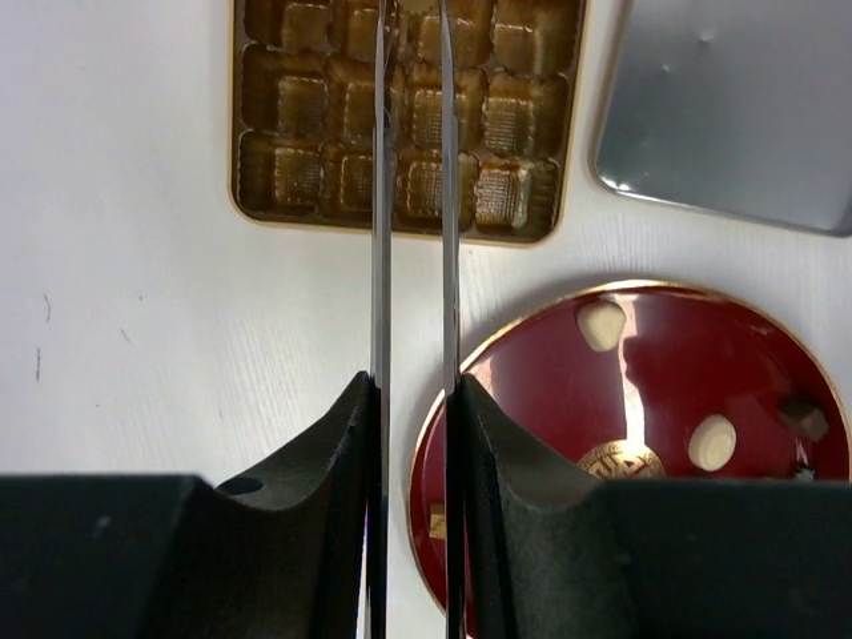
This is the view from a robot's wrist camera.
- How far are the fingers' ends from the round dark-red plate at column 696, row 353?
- 27.5 centimetres
